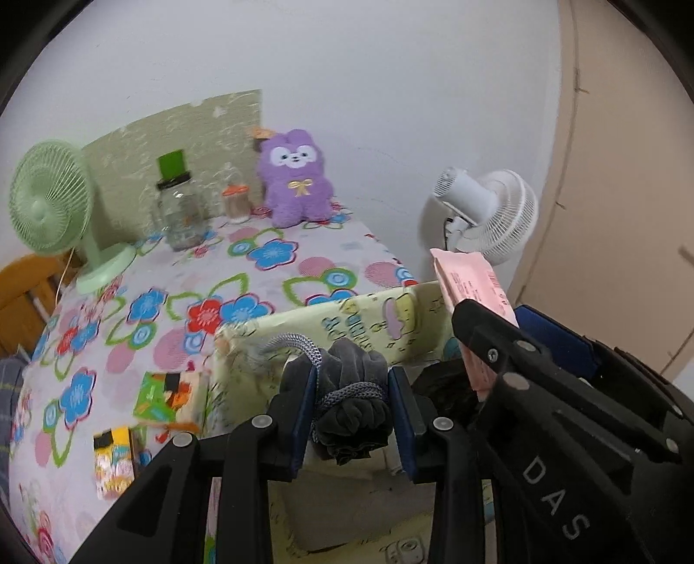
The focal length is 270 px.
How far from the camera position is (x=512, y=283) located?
45.28 inches

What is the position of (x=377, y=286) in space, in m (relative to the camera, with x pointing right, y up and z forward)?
(0.037, 0.023, 0.356)

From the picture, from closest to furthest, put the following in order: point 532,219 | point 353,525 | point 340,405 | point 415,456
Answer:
point 415,456, point 340,405, point 353,525, point 532,219

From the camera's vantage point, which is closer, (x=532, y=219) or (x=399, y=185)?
(x=532, y=219)

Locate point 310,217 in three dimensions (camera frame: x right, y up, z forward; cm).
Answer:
(-7.5, 16.6, 49.5)

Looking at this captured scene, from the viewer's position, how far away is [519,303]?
112.9 cm

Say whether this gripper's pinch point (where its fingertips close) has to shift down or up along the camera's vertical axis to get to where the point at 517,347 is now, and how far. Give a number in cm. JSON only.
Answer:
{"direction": "up", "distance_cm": 2.1}

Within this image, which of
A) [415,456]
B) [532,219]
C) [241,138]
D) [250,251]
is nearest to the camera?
[415,456]

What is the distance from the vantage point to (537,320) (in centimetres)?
11.3

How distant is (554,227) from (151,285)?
1.303 meters

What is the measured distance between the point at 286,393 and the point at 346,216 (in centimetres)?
48.8

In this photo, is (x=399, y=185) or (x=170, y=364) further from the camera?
(x=399, y=185)

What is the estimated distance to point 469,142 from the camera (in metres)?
0.655

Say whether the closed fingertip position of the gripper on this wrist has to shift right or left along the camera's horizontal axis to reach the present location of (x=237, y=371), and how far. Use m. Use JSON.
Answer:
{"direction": "left", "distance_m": 0.071}

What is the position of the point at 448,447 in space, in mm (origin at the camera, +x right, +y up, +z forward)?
(28, -41, 64)

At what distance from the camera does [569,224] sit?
0.751 m

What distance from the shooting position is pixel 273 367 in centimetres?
18.0

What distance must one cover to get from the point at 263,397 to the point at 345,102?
62.3 centimetres

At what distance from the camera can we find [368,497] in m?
0.159

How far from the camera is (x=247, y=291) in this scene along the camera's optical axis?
345mm

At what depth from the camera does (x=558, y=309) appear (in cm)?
90.2

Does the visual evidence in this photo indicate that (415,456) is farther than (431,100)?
No

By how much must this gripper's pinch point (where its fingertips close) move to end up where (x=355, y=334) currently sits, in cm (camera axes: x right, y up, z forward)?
(0.4, 1.2, 6.3)

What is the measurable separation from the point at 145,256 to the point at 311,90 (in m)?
0.509

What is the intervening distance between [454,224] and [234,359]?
640 millimetres

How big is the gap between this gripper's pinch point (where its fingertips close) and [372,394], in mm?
26

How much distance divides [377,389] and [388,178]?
0.676 metres
